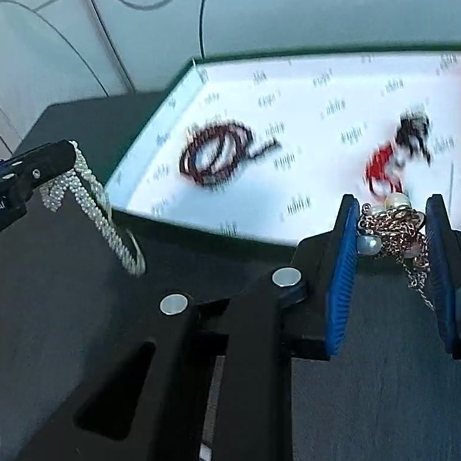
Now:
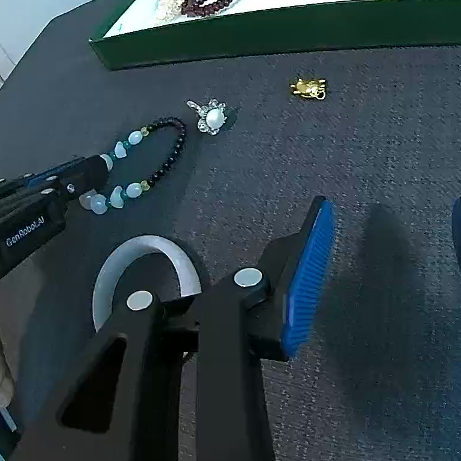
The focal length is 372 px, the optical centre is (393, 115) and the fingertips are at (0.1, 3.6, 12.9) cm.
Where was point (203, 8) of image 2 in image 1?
[206, 175]
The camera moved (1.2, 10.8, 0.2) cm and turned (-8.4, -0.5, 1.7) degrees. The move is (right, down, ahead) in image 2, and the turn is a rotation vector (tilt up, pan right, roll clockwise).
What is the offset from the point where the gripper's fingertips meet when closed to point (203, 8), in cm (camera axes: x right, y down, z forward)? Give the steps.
Same point in image 1: (206, 175)
Lens distortion: too large to triangulate
Depth ≈ 28.4 cm
Right of the camera ≈ -16.5 cm
Down from the camera ≈ -9.3 cm
From the fingertips = (right, down, depth) - fingertips = (-16.5, -9.3, 28.4) - (0.1, 3.6, 12.9) = (-16.6, -12.9, 15.5) cm
Would closing now pinch that exact spot? no
